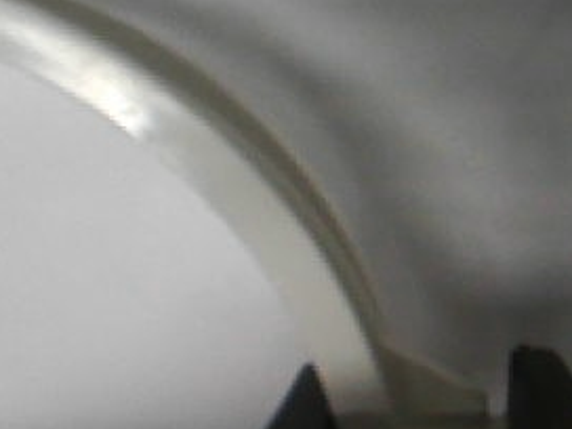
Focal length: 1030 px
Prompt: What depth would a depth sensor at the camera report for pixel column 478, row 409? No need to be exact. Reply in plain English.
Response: Pixel column 478, row 409 is at a depth of 10 cm.

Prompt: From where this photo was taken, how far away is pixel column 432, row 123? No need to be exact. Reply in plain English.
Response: Pixel column 432, row 123 sits 13 cm from the camera.

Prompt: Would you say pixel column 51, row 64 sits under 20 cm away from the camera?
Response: yep

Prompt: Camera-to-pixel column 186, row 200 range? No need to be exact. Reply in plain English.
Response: The distance between the lens and pixel column 186, row 200 is 14 cm.

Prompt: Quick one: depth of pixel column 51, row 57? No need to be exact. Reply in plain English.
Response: The depth at pixel column 51, row 57 is 10 cm.

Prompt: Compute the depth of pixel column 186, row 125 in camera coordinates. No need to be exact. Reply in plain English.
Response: Pixel column 186, row 125 lies at roughly 9 cm from the camera.

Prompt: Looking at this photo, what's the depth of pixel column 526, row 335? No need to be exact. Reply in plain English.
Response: The depth of pixel column 526, row 335 is 13 cm.

